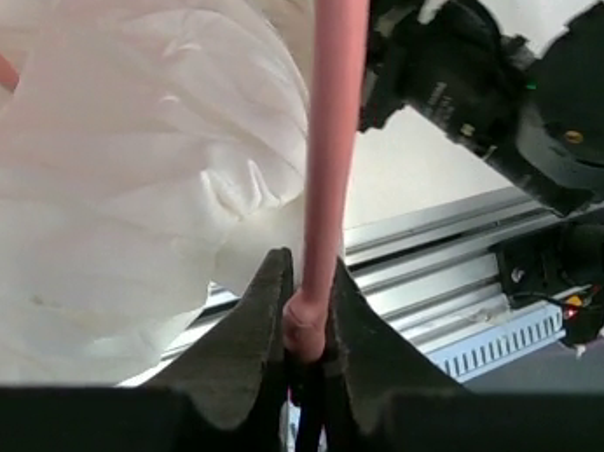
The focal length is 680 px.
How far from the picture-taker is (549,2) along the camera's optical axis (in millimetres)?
715

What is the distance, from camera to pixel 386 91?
0.347 metres

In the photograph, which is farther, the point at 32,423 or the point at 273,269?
the point at 273,269

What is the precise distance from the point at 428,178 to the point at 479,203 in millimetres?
62

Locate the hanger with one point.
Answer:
(336, 53)

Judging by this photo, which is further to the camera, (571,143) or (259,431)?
(571,143)

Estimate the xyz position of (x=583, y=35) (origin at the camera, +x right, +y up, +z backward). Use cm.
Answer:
(10.6, 7.2, -24.8)

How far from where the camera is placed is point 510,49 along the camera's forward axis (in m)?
0.319

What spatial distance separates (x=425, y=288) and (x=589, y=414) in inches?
24.16

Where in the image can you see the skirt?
(109,142)

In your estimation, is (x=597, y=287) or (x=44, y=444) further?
(x=597, y=287)

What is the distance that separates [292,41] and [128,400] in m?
0.375

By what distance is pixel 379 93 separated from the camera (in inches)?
13.70

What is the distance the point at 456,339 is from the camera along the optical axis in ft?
2.139

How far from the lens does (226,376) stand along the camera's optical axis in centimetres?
7.7

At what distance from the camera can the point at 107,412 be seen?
0.034 metres

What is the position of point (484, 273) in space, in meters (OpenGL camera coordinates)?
(0.178, -0.045, -0.667)

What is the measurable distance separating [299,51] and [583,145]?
194 mm

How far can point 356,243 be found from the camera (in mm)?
606
